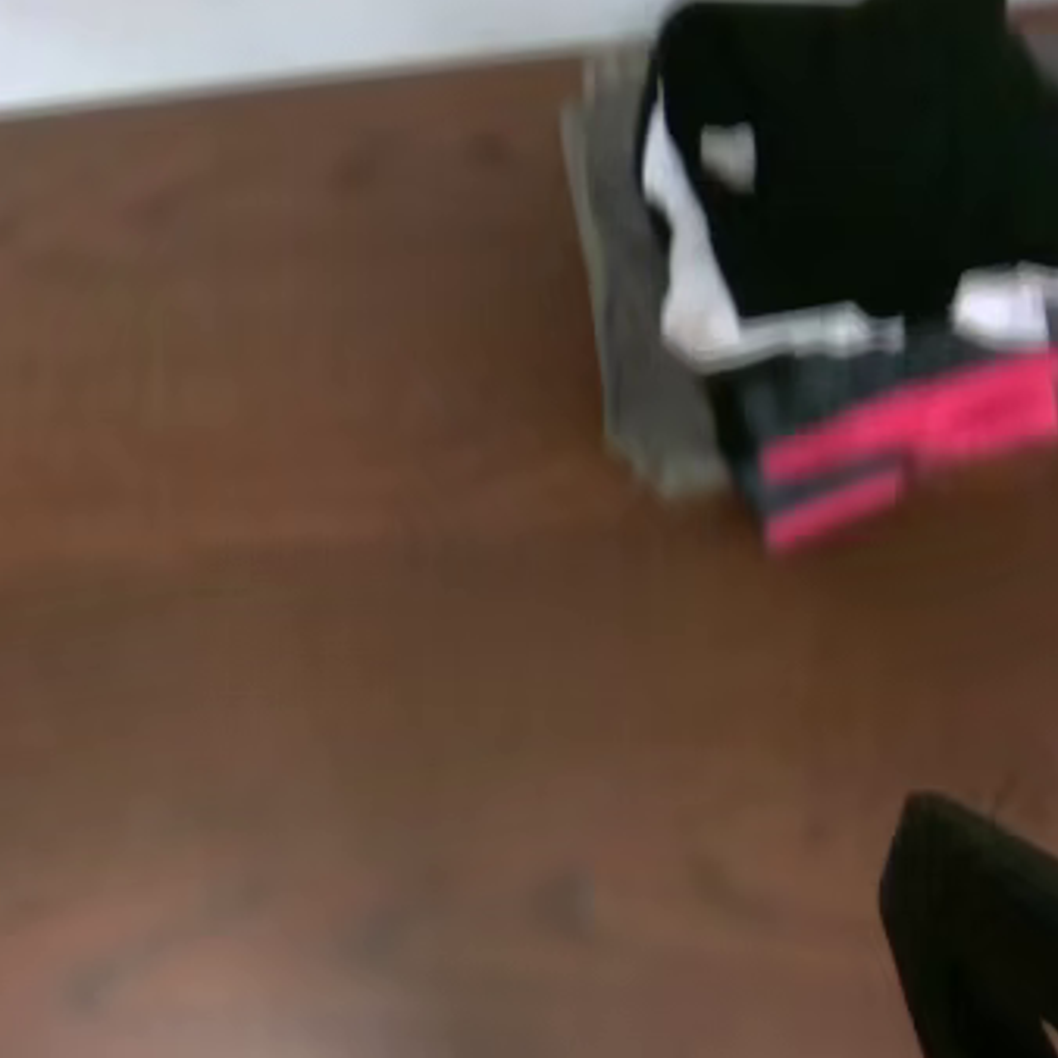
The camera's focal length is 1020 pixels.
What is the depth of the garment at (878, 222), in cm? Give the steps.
True size: about 17.7 cm
Endpoints: (844, 3), (897, 343)
Size in the image = sqrt((897 - 844)^2 + (343 - 3)^2) = 344 px
Distance = focal length * true size / size in the image = 1020 * 17.7 / 344 = 52.5 cm
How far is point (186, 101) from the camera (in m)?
0.719
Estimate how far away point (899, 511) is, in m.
0.554
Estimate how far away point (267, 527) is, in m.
0.584
